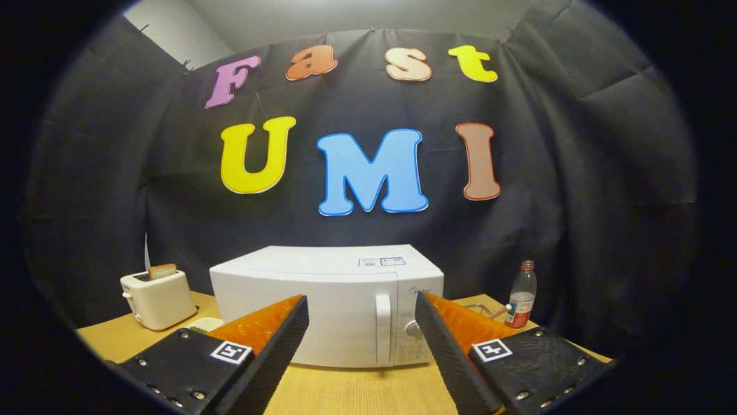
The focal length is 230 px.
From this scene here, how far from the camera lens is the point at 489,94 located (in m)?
0.700

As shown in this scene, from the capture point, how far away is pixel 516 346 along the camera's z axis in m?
0.062

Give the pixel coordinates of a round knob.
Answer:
(412, 328)

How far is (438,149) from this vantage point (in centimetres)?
69.3

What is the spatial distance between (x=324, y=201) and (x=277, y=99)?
1.664 feet

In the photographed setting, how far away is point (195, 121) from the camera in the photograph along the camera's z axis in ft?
2.385

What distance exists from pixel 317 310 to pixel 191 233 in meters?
0.683

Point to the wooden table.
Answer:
(344, 400)

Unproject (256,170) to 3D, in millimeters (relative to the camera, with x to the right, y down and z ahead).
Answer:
(-386, -145, 715)

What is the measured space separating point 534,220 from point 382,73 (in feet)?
2.683

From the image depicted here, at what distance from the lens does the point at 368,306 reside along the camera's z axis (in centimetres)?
32.2

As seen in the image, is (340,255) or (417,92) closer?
(340,255)

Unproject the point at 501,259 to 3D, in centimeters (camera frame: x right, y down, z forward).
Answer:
(44.5, 20.0, 65.8)

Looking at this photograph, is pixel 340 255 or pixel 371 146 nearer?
pixel 340 255

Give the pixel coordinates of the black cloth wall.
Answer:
(575,176)

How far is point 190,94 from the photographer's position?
2.443 ft

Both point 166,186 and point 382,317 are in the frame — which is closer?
point 382,317

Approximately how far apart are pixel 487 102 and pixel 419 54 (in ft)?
1.196

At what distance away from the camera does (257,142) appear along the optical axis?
723mm

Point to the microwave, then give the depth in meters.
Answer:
(328,310), 0.322 meters

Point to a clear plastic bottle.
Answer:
(522, 296)

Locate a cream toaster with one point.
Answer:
(157, 299)

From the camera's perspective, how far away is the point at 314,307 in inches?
12.68
